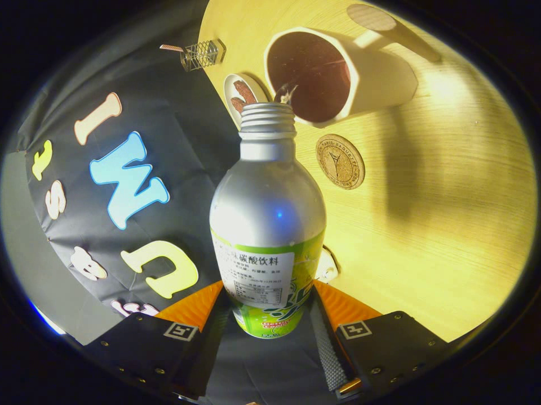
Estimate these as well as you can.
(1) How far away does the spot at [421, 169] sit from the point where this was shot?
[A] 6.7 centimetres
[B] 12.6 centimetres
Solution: B
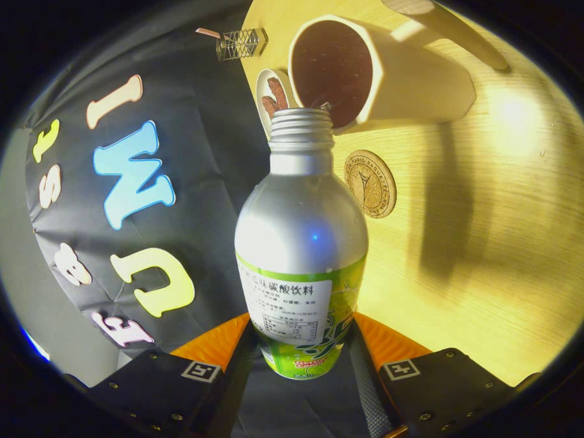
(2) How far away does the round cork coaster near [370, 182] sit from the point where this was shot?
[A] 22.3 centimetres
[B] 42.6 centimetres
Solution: A
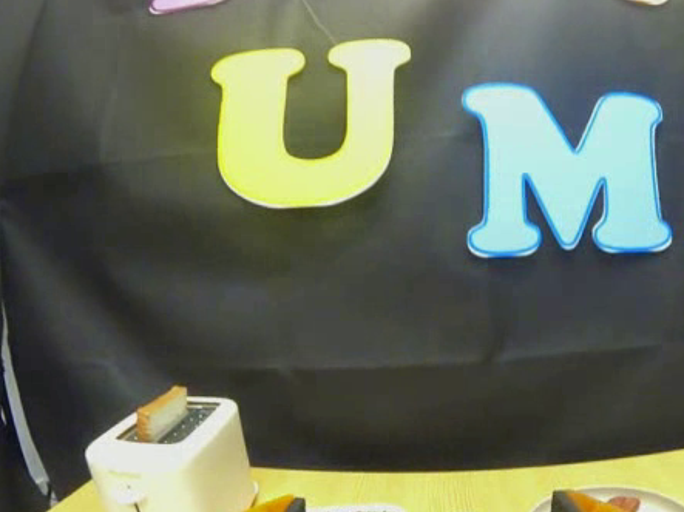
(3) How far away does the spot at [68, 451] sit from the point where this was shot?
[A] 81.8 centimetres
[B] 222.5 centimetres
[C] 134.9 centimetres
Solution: A
